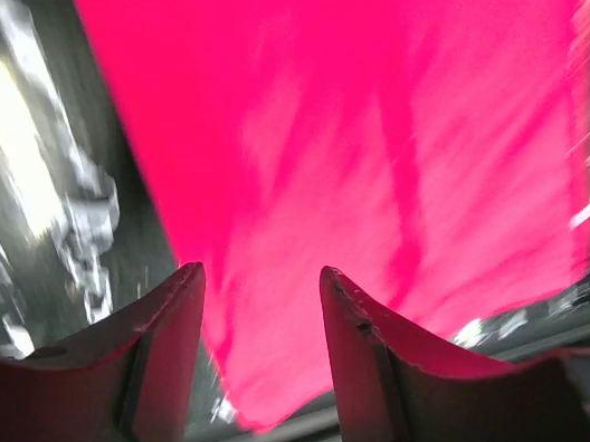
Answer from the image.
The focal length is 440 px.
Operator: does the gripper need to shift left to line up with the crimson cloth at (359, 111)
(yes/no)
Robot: no
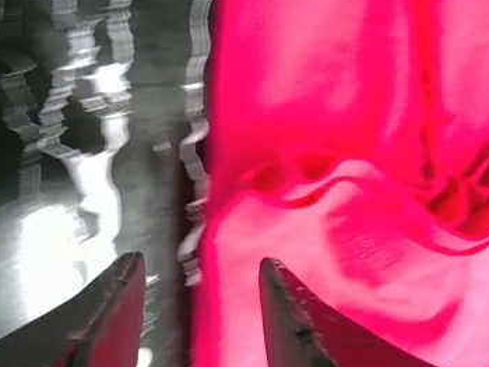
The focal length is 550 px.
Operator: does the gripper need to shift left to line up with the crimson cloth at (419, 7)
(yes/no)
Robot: no
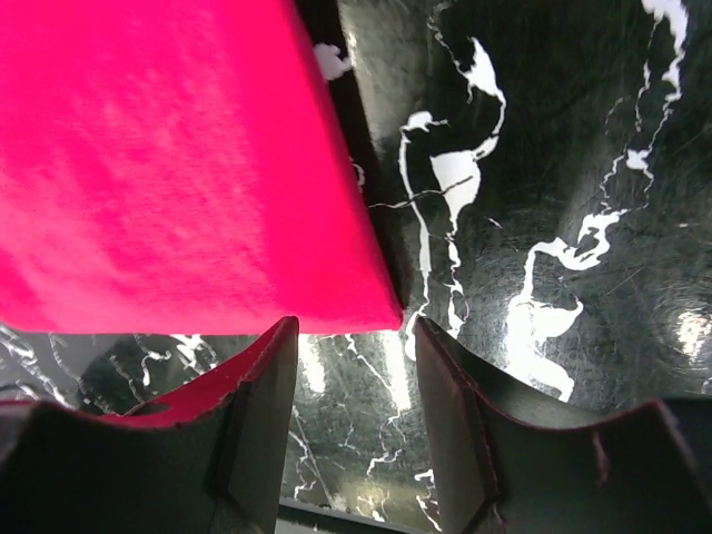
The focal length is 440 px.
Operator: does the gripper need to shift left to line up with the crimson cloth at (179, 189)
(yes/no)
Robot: yes
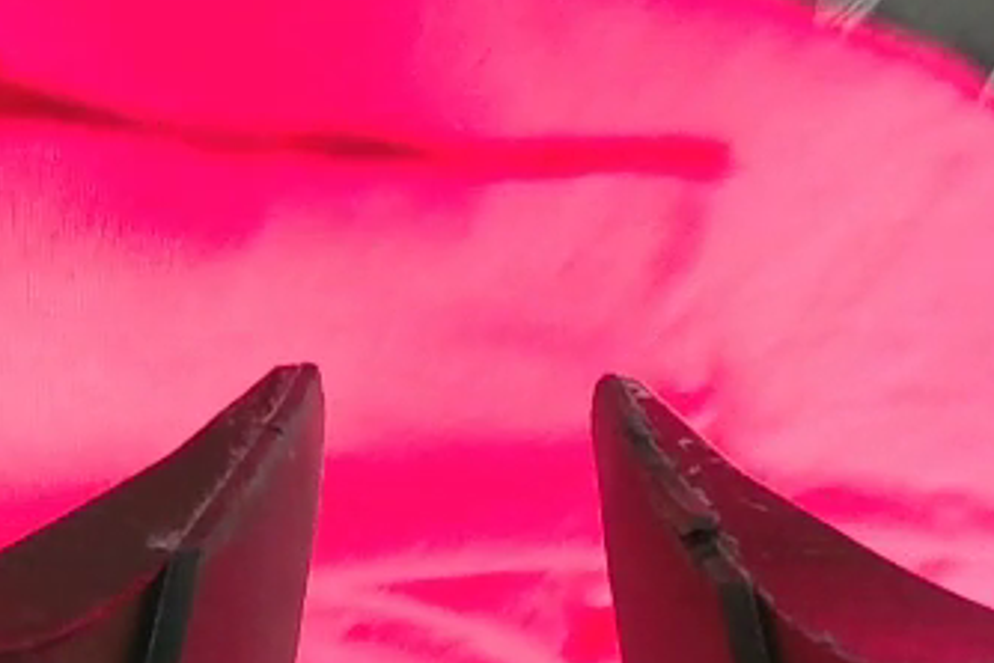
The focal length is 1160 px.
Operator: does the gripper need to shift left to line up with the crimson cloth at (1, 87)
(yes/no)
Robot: yes
